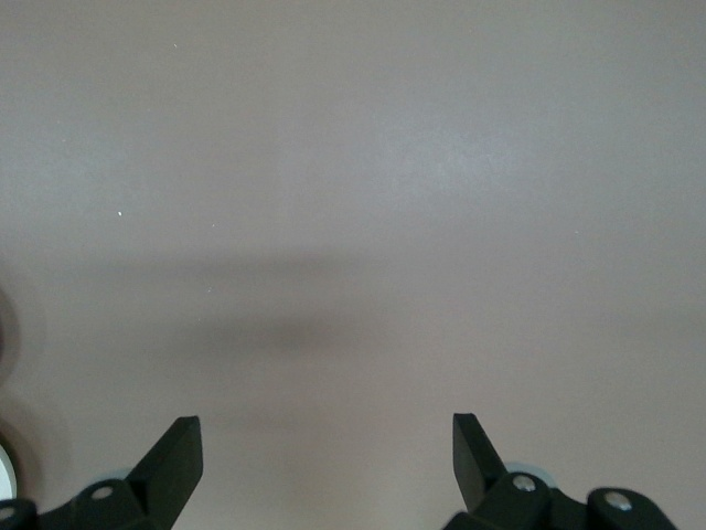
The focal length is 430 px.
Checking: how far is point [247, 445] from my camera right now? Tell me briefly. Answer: 56.8 cm or so.
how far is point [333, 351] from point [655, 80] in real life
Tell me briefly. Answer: Just about 49.2 cm.
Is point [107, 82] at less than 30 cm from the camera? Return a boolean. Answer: False
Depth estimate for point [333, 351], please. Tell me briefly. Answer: Depth: 54.4 cm.
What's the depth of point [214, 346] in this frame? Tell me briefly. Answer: The camera is 54.8 cm from point [214, 346].
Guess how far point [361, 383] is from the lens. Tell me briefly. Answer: The camera is 55.0 cm from point [361, 383].
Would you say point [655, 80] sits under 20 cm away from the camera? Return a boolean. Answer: False
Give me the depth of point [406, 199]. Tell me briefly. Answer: 51.1 cm from the camera.
